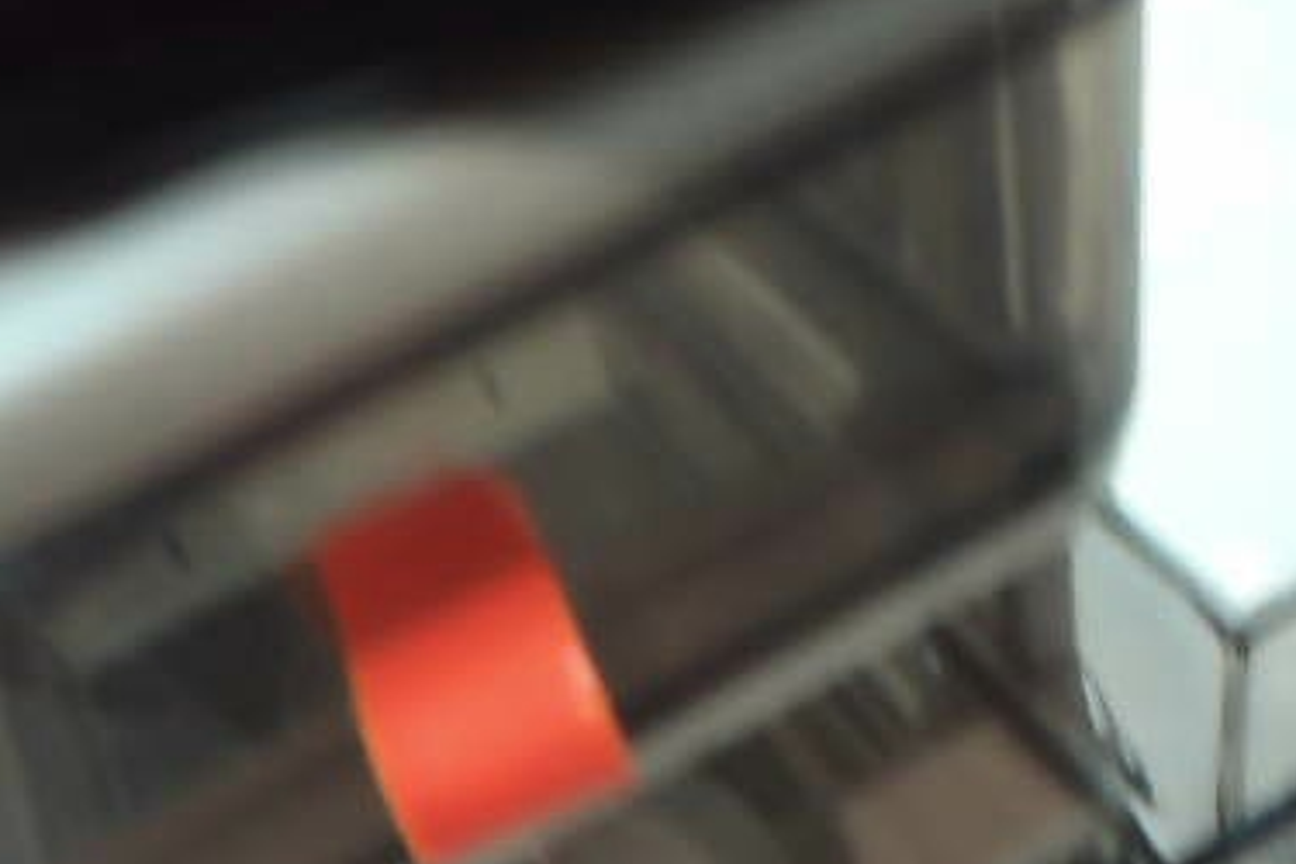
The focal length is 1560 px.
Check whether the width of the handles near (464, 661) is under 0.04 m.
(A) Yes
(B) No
A
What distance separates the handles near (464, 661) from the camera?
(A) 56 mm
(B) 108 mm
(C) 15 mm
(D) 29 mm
B
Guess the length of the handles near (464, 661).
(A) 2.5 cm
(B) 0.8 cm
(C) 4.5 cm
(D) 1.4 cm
A
